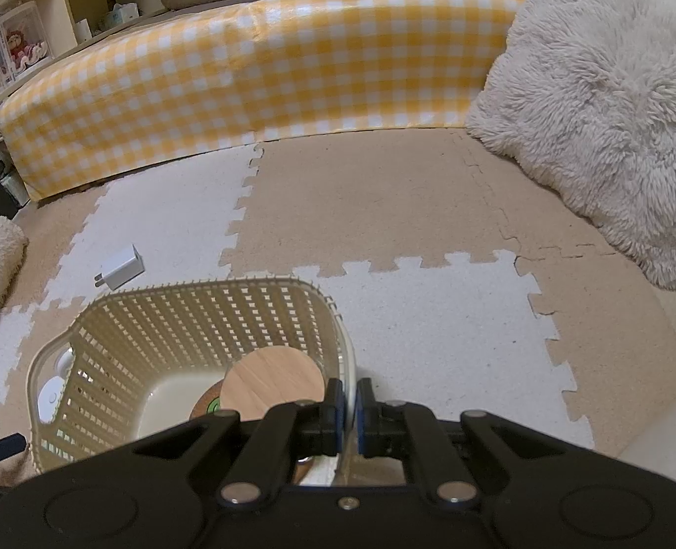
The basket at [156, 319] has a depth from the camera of 9.3 in.
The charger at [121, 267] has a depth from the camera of 14.2 in.
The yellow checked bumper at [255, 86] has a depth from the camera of 18.3 in.
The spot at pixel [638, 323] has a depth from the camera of 10.1 in.
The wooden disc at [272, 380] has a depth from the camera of 8.6 in.
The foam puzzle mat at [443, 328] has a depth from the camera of 11.2 in.
